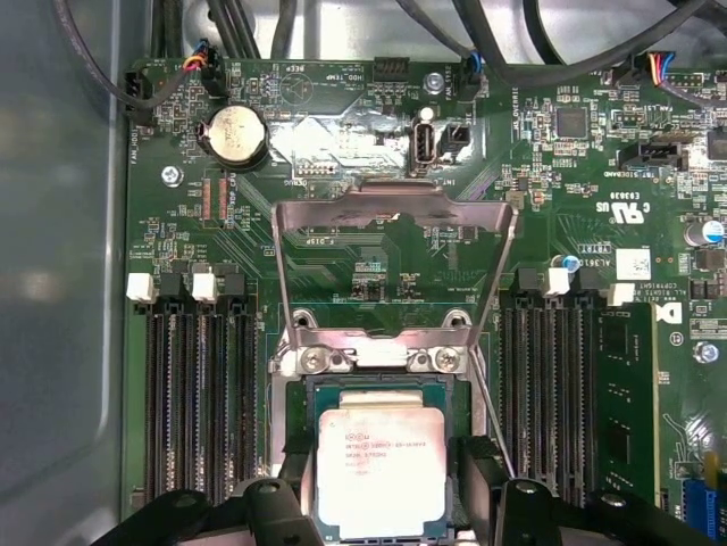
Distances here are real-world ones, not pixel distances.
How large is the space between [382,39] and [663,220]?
131 millimetres

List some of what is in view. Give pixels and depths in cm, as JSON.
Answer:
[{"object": "cpu", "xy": [381, 471], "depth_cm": 15.2}, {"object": "open socket", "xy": [381, 393], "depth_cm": 15.5}]

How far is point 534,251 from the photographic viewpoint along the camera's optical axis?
0.167m

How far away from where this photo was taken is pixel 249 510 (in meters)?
0.097

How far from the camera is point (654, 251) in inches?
6.63

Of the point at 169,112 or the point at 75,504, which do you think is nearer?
the point at 75,504

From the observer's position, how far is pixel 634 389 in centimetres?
14.0

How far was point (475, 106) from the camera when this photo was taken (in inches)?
6.63

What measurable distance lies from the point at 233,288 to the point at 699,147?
0.181 metres

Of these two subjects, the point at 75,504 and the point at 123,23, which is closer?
the point at 75,504

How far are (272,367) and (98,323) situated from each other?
6.0 cm

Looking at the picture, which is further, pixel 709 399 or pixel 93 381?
pixel 709 399

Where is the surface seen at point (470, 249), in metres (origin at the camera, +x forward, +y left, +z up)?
(0.166, -0.040, 0.011)

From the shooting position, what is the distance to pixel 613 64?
168mm

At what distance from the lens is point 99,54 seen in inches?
5.83

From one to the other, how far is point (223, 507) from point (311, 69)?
14.6 cm

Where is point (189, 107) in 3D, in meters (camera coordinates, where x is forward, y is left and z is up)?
(0.164, 0.064, 0.063)

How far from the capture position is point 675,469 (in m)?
0.165
